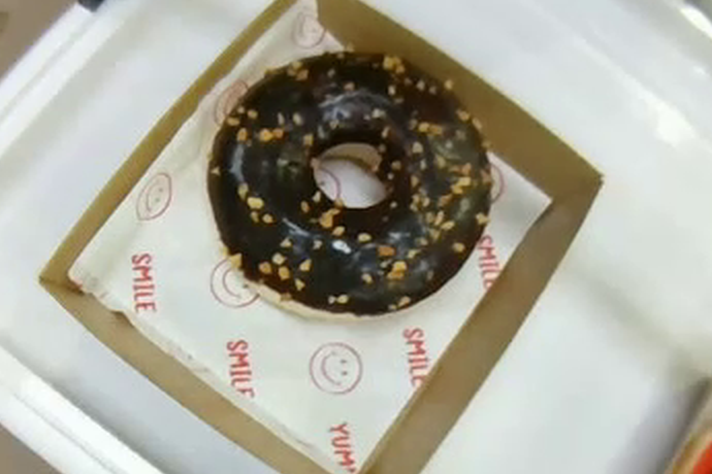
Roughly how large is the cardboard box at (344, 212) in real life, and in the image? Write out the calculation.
Real size: about 14.8 cm
Edge pixels: (200, 414), (453, 61)
Size in the image = sqrt((453 - 200)^2 + (414 - 61)^2) = 434 px
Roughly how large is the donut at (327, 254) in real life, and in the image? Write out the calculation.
Real size: about 9.0 cm
Edge pixels: (209, 183), (492, 183)
Size in the image = 492 - 209 = 283 px
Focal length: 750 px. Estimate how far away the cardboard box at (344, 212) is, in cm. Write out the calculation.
Distance = focal length * real size / size in the image = 750 * 14.8 / 434 = 25.6 cm
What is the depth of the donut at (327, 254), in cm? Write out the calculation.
Distance = focal length * real size / size in the image = 750 * 9.0 / 283 = 23.9 cm
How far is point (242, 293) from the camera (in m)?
0.252
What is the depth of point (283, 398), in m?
0.248
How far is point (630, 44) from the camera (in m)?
0.294
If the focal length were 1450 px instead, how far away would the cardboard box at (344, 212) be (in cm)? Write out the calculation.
Distance = focal length * real size / size in the image = 1450 * 14.8 / 434 = 49.4 cm
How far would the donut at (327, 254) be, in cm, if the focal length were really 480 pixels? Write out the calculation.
Distance = focal length * real size / size in the image = 480 * 9.0 / 283 = 15.3 cm
